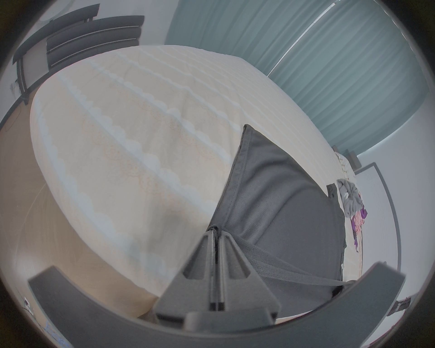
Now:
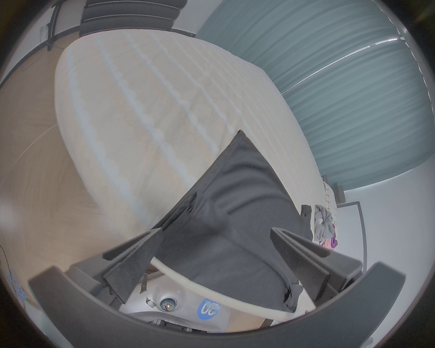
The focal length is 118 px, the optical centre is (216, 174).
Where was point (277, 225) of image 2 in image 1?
[312, 218]
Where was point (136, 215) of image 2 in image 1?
[156, 272]
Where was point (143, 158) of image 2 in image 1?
[141, 199]
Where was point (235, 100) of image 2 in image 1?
[228, 93]
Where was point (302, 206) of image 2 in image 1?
[328, 186]
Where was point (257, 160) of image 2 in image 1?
[274, 153]
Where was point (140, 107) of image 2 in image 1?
[120, 133]
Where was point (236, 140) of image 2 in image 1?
[246, 138]
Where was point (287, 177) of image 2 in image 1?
[306, 161]
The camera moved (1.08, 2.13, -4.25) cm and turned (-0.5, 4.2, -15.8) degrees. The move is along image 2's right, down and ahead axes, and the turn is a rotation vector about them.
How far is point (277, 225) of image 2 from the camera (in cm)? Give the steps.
In image 1: (312, 218)
Lens distortion: too large to triangulate
Depth ≈ 26.6 cm
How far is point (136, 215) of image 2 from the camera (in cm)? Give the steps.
In image 1: (156, 272)
Lens distortion: too large to triangulate
Depth ≈ 12.0 cm
